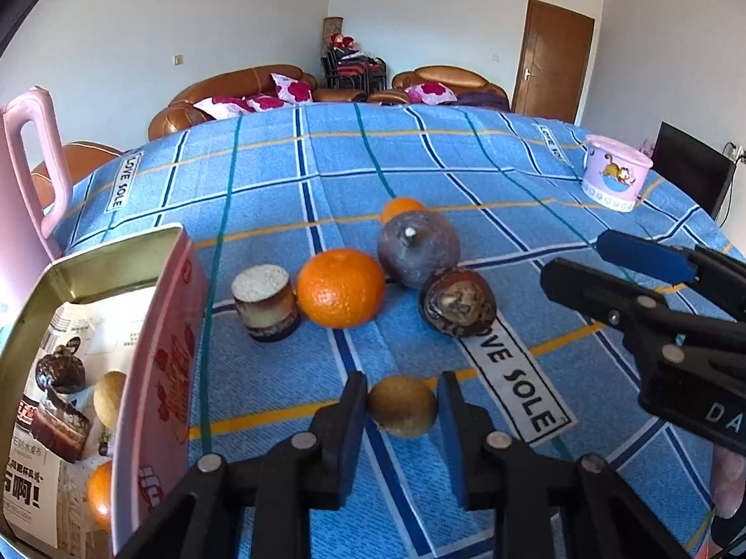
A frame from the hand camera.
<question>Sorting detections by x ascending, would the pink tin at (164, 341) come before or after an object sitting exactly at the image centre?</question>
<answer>before</answer>
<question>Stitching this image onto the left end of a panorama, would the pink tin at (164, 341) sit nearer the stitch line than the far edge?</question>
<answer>no</answer>
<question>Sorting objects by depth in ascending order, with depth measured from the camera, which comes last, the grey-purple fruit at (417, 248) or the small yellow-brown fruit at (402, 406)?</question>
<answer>the grey-purple fruit</answer>
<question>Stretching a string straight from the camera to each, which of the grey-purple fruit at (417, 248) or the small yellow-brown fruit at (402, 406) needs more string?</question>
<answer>the grey-purple fruit</answer>
